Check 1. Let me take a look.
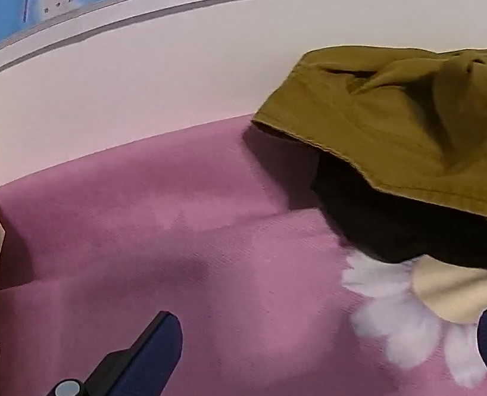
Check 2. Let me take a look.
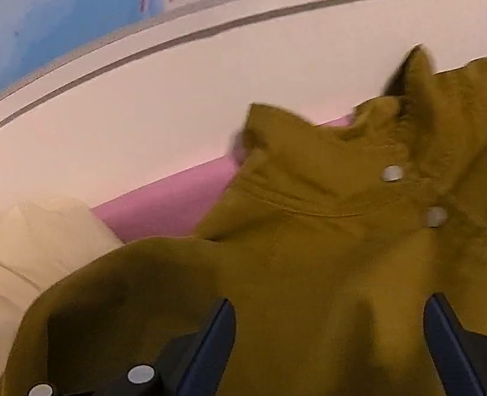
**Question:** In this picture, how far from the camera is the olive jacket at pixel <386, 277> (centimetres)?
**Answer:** 17.1 cm

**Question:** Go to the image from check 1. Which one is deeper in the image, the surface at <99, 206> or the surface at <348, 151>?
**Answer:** The surface at <99, 206>

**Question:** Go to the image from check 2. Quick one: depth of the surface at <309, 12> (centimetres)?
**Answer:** 22.0 cm

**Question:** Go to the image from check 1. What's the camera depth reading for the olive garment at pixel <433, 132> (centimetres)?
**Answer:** 19.6 cm

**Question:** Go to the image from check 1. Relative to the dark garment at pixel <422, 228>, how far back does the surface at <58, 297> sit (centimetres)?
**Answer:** 3.0 cm

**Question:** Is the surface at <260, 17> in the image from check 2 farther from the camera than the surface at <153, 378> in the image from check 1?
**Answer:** Yes

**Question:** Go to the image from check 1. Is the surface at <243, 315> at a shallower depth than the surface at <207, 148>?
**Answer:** Yes

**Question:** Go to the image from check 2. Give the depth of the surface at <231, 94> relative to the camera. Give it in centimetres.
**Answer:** 24.5 cm

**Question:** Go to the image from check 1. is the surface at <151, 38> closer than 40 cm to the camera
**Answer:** Yes

